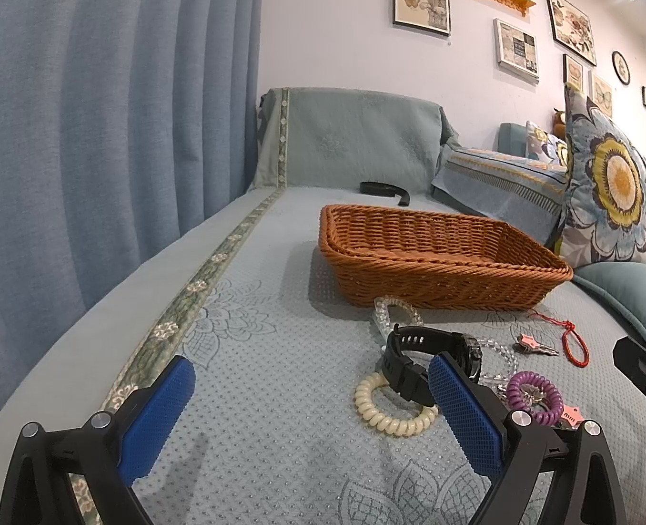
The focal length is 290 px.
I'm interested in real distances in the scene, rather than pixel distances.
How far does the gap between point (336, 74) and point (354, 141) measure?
1.329 feet

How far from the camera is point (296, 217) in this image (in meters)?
0.60

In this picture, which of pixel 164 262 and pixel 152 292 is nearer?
pixel 152 292

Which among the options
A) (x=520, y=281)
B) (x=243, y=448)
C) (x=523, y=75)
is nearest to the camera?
(x=243, y=448)

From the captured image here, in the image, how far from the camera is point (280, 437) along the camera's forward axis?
0.15 metres

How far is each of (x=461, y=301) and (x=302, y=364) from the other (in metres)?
0.17

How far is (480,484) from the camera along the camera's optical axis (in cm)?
11.1

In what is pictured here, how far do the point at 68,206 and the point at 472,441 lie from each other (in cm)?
49.4

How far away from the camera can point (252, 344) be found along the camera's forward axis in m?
0.22

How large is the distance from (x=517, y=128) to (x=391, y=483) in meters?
1.60

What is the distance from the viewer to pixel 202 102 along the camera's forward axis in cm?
64.6

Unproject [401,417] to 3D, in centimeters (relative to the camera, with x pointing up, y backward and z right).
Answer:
(-9.7, -16.1, 5.1)

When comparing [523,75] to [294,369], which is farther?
[523,75]

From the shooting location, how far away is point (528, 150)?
1.06 meters

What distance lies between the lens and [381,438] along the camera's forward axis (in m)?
0.15

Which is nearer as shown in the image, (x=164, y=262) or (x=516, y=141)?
(x=164, y=262)

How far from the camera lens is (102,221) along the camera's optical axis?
37.3cm

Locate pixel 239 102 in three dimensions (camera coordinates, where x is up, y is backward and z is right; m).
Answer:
(0.651, -1.025, -0.328)

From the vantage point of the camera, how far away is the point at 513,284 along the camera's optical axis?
0.25 metres

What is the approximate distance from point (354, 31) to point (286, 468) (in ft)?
5.16

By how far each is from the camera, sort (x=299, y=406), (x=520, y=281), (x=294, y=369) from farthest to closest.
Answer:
(x=520, y=281), (x=294, y=369), (x=299, y=406)

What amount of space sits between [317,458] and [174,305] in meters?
0.21

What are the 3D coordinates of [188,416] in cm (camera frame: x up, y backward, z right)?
(-9.6, -15.2, -8.4)
